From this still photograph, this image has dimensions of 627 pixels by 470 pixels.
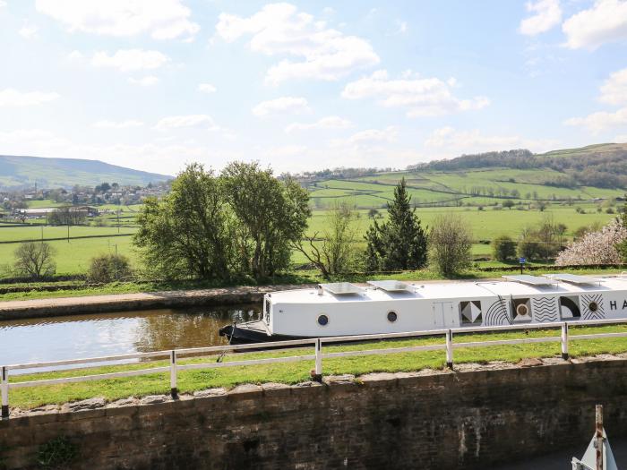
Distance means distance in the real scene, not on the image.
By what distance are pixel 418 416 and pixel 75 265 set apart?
49.8 metres

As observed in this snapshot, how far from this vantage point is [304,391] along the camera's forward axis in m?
9.62

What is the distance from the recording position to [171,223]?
27.8 metres

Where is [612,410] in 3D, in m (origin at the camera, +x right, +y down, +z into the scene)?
(6.62, 3.89, 11.31)

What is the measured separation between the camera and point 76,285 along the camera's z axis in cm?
2659

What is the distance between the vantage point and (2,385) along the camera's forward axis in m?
8.27

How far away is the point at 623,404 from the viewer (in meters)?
11.4

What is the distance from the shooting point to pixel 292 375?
10.2 meters

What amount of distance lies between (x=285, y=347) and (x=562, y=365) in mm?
6976

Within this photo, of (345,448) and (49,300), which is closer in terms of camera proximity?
(345,448)

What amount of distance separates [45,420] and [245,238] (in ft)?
68.8

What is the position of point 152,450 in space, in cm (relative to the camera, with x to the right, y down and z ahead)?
(-280, 376, 891)

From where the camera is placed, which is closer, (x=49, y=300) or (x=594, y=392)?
(x=594, y=392)

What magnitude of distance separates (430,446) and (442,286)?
6339mm

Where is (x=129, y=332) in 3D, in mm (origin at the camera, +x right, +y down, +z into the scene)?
(-6696, 3552, 18578)

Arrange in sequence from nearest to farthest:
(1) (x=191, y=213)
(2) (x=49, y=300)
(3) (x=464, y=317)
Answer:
(3) (x=464, y=317) → (2) (x=49, y=300) → (1) (x=191, y=213)

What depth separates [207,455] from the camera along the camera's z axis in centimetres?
919

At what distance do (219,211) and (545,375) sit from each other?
21121mm

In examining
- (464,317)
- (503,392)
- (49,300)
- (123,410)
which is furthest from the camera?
(49,300)

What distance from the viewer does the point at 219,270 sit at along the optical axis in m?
28.7

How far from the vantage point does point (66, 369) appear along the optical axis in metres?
12.1

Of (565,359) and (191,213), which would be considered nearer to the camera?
(565,359)

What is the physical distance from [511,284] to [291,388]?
952 centimetres
